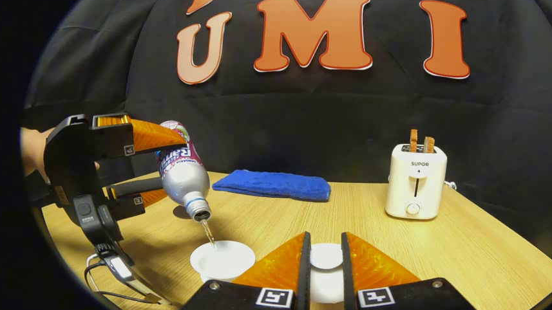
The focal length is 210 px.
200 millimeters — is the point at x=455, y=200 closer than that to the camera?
no
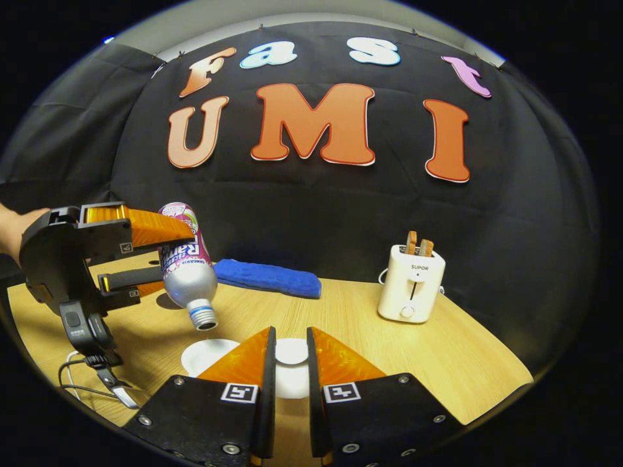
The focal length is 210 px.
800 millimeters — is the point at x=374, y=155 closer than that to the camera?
yes
